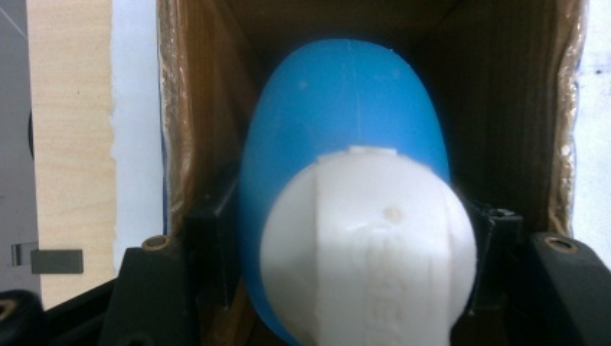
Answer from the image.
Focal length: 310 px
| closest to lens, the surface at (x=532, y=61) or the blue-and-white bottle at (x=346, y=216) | the blue-and-white bottle at (x=346, y=216) |
